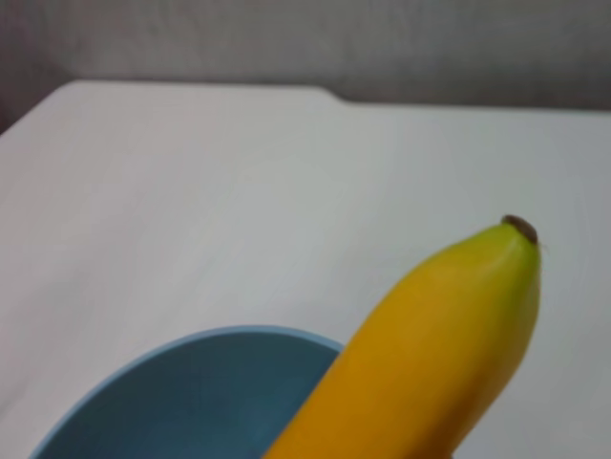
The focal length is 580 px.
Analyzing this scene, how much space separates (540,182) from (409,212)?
0.285ft

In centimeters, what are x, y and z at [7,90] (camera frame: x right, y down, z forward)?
(-43.5, -20.0, 83.3)

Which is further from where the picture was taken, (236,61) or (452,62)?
(236,61)

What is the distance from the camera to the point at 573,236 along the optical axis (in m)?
0.342

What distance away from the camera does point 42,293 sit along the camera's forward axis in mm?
452

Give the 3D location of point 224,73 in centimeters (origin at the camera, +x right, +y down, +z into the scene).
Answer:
(-9.2, -16.7, 61.3)

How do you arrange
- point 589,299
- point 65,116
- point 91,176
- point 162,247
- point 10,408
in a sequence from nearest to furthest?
1. point 589,299
2. point 10,408
3. point 162,247
4. point 91,176
5. point 65,116

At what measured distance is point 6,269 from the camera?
49.1 centimetres

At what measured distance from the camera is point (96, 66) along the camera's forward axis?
70.5 centimetres

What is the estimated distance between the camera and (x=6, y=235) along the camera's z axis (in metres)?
0.531

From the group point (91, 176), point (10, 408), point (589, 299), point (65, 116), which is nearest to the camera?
point (589, 299)

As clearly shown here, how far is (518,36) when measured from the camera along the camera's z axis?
438 millimetres

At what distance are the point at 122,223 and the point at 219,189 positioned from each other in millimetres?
86

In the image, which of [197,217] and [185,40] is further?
[185,40]

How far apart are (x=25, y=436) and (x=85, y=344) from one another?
0.218 ft

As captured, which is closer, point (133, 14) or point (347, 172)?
point (347, 172)

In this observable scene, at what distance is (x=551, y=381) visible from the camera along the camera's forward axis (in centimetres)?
28.1

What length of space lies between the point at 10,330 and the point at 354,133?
30.7 cm

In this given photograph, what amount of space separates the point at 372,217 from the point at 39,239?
0.986 feet

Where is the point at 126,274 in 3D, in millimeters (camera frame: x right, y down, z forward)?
(-140, 33, 437)

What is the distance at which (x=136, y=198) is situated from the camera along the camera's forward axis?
0.514 meters

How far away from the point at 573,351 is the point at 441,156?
7.36 inches

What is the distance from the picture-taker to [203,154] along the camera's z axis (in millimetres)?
536
